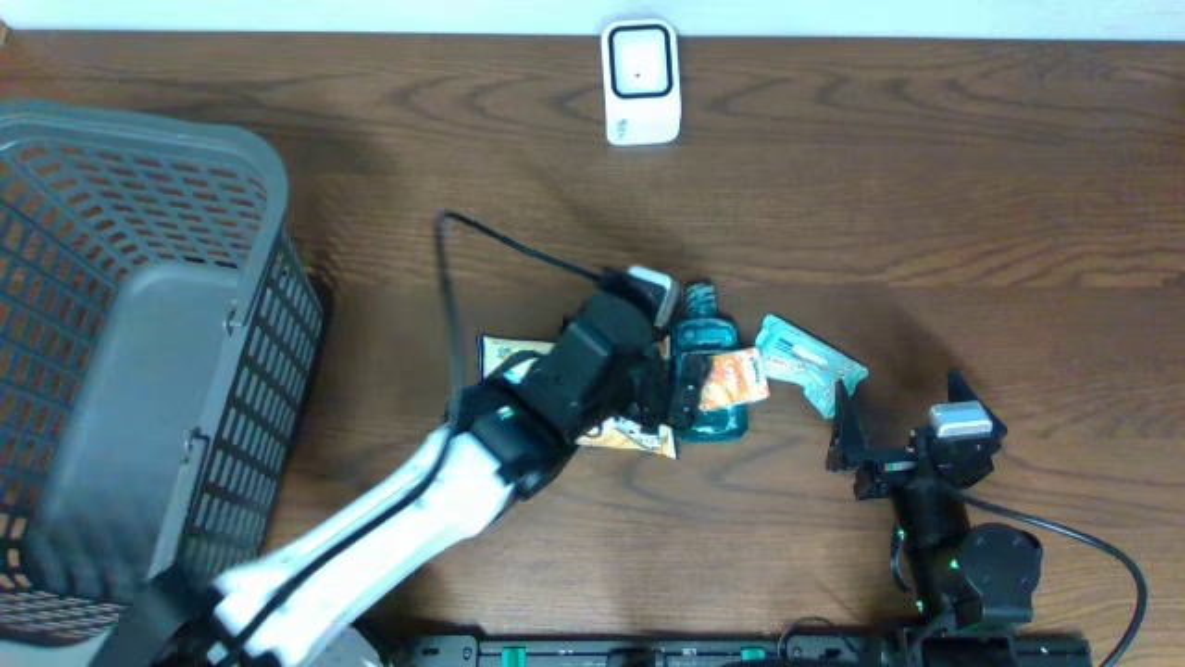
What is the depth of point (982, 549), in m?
0.598
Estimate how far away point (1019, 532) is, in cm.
60.3
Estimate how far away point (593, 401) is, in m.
0.646
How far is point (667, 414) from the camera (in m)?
0.714
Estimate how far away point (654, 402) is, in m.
0.707
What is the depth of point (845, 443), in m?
0.704
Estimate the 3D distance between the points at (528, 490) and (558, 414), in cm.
6.1
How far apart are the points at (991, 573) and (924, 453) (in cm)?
12.6
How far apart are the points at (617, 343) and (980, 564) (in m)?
0.300
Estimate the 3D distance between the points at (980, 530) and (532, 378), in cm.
33.8
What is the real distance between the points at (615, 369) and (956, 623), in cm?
31.5
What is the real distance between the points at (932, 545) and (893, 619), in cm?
8.5
